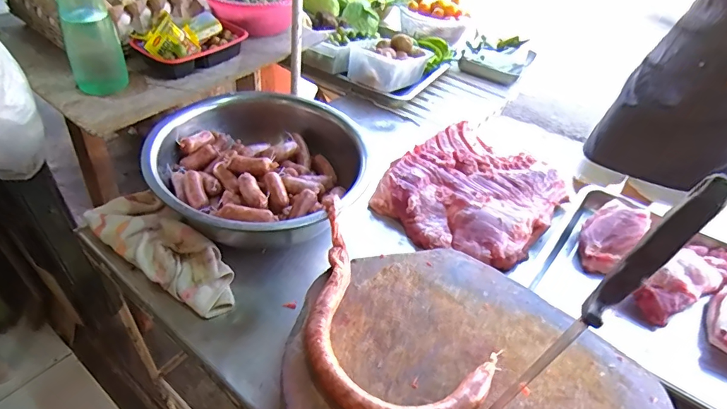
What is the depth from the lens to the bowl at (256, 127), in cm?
76.8
